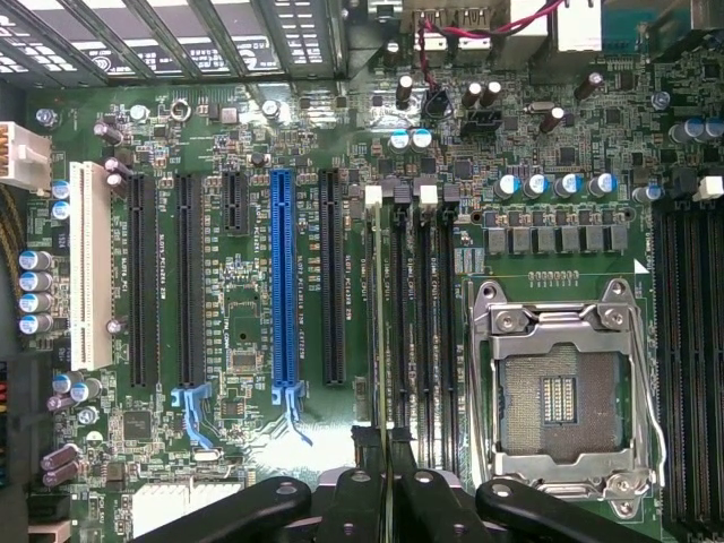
depth of the point at (286, 100):
19.6 cm
the motherboard located at (236, 316) range from camera:
19.4 cm
the ram located at (377, 316) observed depth:
19.0 cm
camera depth of the point at (451, 415):
19.0 cm
depth at the empty silver processor socket located at (560, 397):
18.9 cm
the point at (663, 207) depth estimate:
19.0 cm
